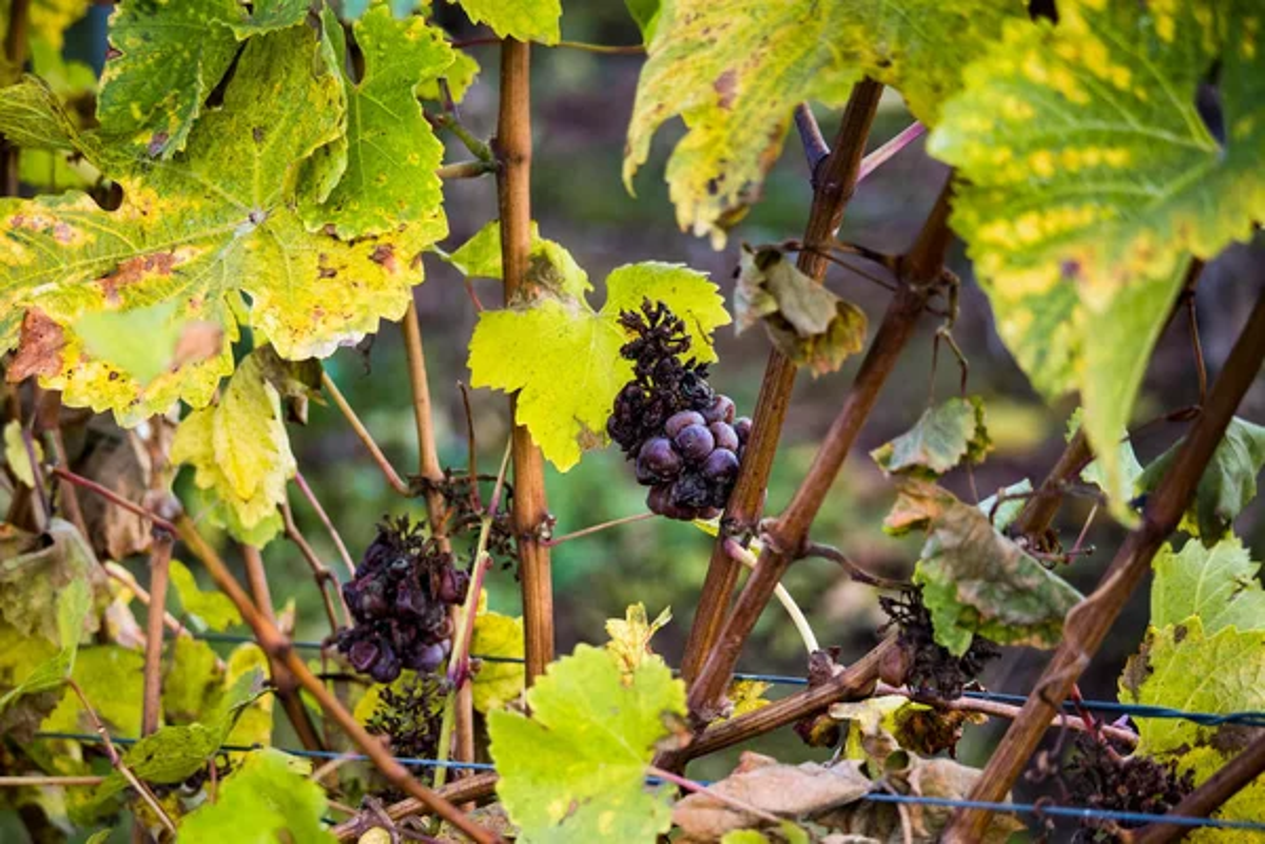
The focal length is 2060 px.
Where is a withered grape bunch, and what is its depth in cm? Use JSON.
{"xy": [675, 420], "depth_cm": 82.3}
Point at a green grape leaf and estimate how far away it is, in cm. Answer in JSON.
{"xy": [582, 353], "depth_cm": 88.8}
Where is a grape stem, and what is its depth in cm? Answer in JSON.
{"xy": [469, 623], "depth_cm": 87.5}
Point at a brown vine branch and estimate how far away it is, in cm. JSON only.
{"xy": [513, 279], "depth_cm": 88.4}
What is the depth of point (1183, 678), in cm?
85.1
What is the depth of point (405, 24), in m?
0.826
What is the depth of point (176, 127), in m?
0.853
